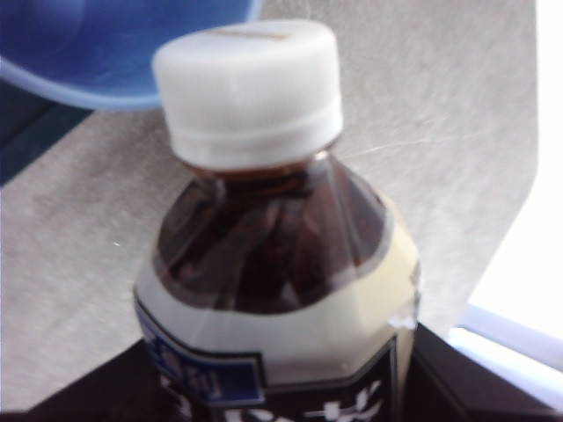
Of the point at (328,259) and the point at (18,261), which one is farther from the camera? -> the point at (18,261)
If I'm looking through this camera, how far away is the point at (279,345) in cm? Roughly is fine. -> about 6 cm
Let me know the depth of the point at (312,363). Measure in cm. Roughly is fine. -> about 6 cm
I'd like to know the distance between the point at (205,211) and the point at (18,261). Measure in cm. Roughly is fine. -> about 15 cm
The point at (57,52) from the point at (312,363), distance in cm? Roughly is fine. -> about 17 cm
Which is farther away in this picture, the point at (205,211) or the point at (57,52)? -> the point at (57,52)
